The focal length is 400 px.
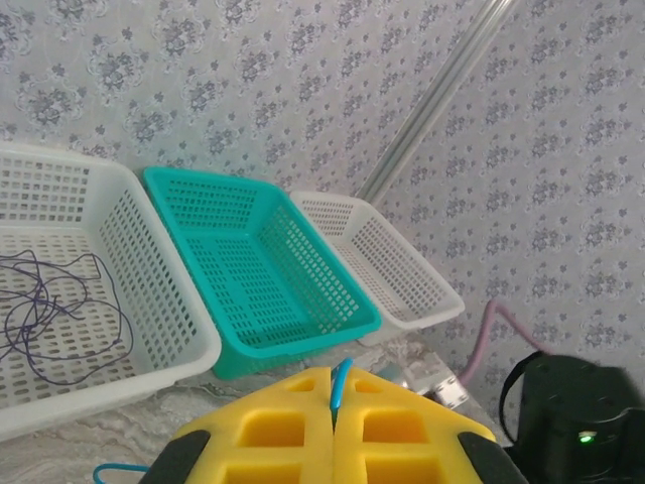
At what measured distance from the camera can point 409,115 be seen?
87.1 cm

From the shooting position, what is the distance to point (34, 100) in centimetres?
45.0

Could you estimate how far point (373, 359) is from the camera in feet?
2.213

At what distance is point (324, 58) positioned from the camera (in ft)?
2.103

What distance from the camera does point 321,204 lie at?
843 millimetres

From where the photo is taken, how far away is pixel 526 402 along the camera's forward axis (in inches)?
9.57

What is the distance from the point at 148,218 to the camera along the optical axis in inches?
19.34

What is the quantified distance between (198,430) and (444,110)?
2.942ft

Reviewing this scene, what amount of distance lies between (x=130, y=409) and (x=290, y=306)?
303mm

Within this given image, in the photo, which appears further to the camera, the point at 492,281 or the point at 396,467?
the point at 492,281

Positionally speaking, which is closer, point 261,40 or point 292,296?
point 261,40

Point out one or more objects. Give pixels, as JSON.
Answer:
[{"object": "blue cable", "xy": [341, 378]}]

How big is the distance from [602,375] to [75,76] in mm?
583

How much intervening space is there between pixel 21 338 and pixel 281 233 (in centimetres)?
41.3

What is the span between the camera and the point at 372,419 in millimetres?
71

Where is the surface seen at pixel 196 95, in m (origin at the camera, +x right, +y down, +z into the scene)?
(-0.186, -0.209, 0.558)

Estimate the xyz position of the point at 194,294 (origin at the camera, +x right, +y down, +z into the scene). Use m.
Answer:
(-0.145, 0.057, 0.428)

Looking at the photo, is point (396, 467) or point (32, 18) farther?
point (32, 18)
